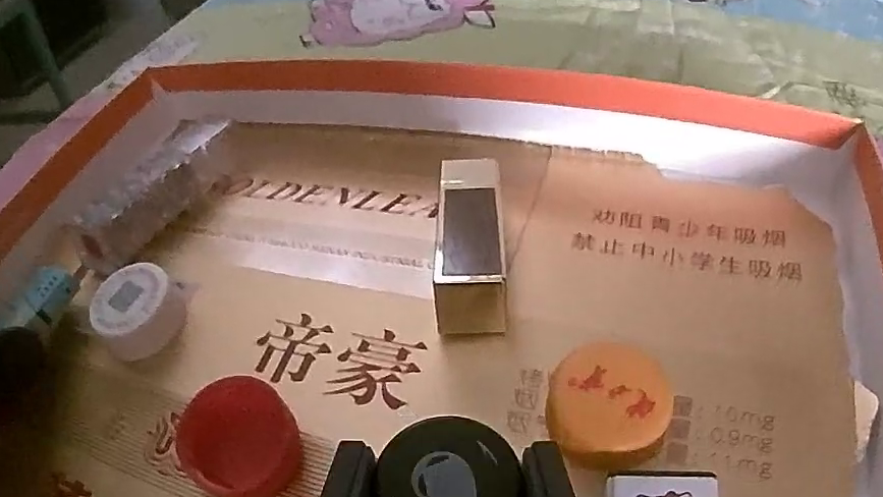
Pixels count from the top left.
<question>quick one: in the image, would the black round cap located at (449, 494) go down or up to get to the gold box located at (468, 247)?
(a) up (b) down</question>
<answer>a</answer>
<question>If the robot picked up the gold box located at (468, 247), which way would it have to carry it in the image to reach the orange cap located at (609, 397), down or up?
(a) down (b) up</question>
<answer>a</answer>
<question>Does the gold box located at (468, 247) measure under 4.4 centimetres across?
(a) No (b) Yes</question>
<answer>b</answer>
